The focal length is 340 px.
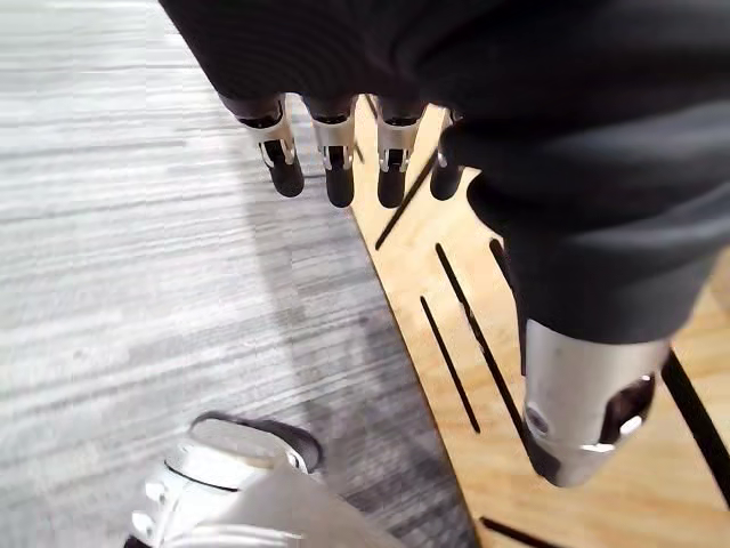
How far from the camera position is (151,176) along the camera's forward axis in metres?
0.687

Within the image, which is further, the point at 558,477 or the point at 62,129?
the point at 62,129

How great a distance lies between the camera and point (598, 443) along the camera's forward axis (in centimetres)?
8.0

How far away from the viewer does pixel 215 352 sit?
60.0 centimetres

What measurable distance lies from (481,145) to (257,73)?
0.191 feet

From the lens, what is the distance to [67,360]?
53.7 centimetres

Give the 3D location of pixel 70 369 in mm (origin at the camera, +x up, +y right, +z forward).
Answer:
(-132, -473, 534)

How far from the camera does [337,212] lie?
30.31 inches

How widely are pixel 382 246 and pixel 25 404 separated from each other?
0.622 metres

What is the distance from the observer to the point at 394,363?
2.256 ft

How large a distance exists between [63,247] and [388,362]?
0.613m

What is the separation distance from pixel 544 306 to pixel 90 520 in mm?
684

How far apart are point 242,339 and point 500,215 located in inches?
24.64

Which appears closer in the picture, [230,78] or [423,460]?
[230,78]

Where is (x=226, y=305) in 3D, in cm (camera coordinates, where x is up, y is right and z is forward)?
(-3.9, -27.3, 63.4)

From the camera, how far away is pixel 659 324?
0.200 feet

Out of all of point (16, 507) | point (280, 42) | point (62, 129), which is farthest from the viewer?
point (62, 129)

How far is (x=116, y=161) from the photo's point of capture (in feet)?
2.229

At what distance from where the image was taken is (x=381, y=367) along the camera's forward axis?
26.60 inches

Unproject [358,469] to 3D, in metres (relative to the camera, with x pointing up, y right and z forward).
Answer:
(-0.323, -0.029, 0.602)

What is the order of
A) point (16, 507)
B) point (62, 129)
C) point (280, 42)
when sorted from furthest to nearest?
point (62, 129) → point (16, 507) → point (280, 42)

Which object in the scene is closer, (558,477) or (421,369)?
(558,477)

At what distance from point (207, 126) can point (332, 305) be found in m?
0.484
